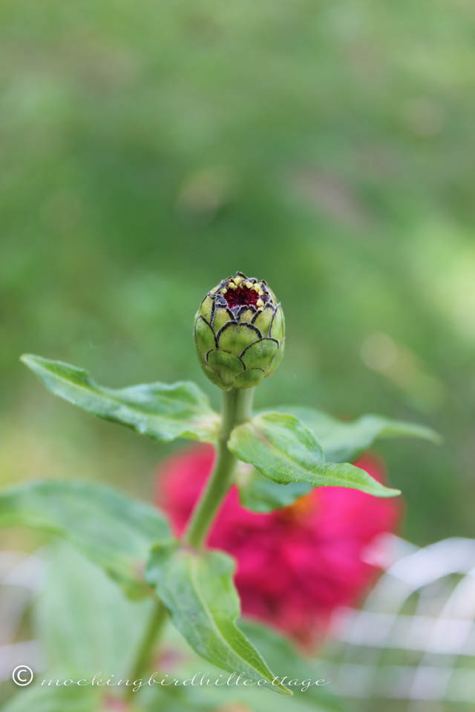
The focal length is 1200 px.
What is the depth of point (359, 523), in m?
0.371
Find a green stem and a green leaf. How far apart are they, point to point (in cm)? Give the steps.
Green stem: pixel (201, 512), depth ≈ 26.5 cm
Green leaf: pixel (133, 402), depth ≈ 24.8 cm
Gap across the image ≈ 2.8 cm
Depth gap = 26.5 - 24.8 = 1.7 cm
Straight-line distance = √(gap across the image² + depth gap²) = √(2.8² + 1.7²) = 3.3 cm
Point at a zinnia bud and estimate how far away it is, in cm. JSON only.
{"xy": [239, 331], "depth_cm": 22.5}
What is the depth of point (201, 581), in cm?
25.6
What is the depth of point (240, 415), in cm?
24.7
